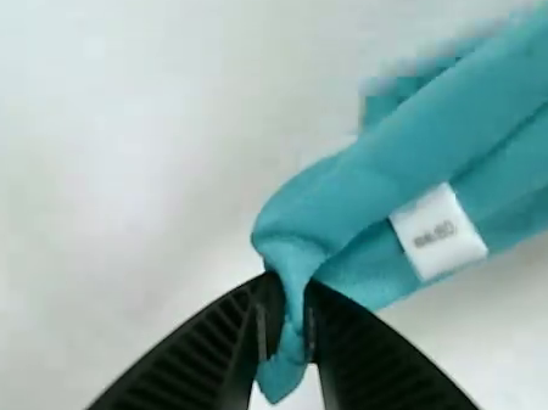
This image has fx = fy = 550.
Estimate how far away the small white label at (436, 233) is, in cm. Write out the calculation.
Actual size ≈ 2.2 cm
Endpoints: (417, 200), (456, 268)
Apparent size = √((456 − 417)² + (268 − 200)²) = 78 px
Depth = focal length × actual size / apparent size = 550 × 2.2 / 78 = 15.5 cm
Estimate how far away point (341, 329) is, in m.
0.11
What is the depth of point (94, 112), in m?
0.21
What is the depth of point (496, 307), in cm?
20.1
